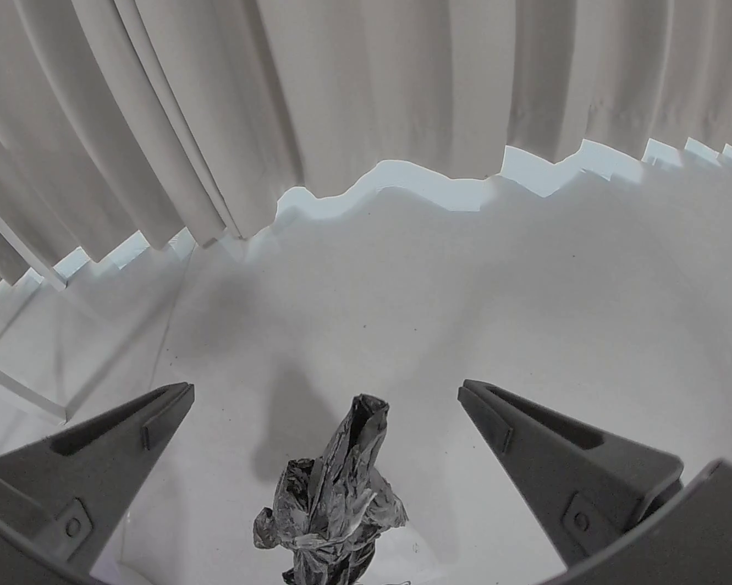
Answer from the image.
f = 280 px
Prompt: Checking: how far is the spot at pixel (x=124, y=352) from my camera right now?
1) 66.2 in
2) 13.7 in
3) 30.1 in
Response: 2

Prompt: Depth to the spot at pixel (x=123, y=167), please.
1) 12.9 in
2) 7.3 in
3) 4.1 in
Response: 1

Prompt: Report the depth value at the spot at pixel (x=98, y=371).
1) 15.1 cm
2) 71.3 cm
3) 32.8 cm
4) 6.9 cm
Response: 3

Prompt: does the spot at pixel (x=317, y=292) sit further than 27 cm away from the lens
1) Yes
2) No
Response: 1

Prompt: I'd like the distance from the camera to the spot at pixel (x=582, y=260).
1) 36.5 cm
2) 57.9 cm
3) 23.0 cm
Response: 1

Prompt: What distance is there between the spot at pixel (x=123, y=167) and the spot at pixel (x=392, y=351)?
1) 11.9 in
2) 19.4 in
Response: 2

